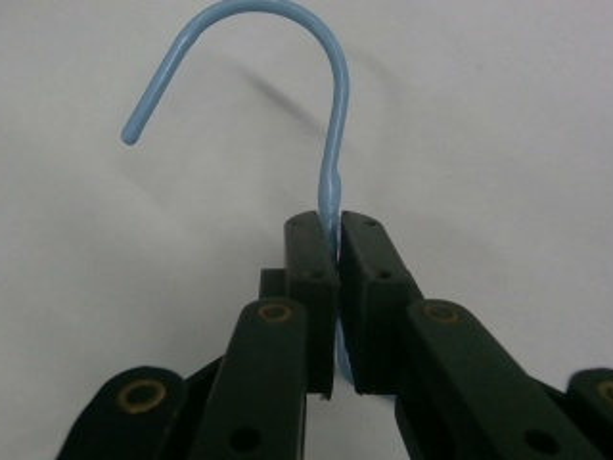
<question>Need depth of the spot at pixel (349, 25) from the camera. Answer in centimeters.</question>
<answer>Roughly 14.8 cm.</answer>
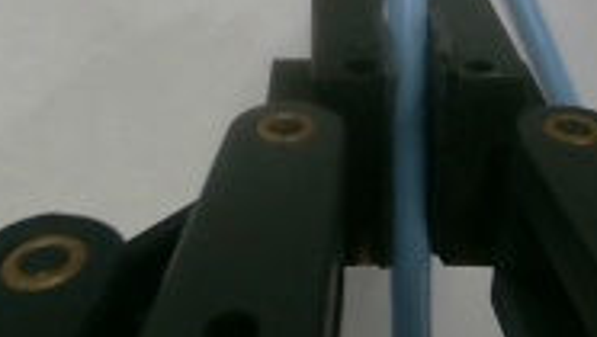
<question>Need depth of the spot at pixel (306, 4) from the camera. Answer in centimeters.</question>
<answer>Roughly 12.5 cm.</answer>
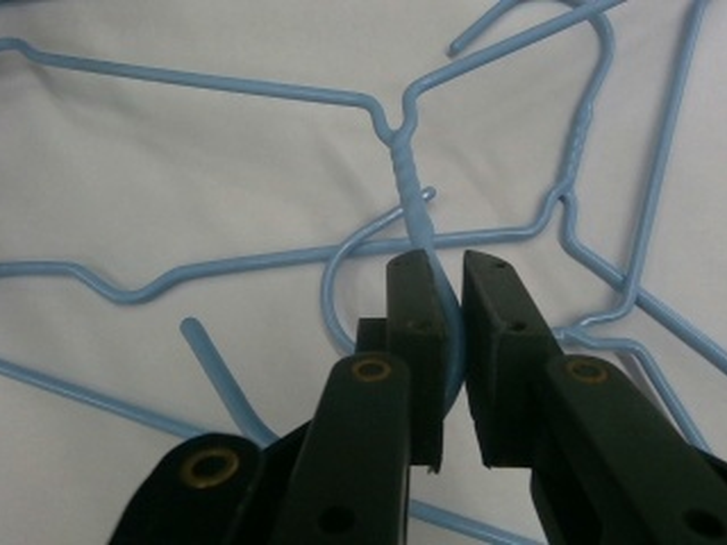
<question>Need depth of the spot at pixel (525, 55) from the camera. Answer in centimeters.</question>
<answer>Roughly 18.1 cm.</answer>
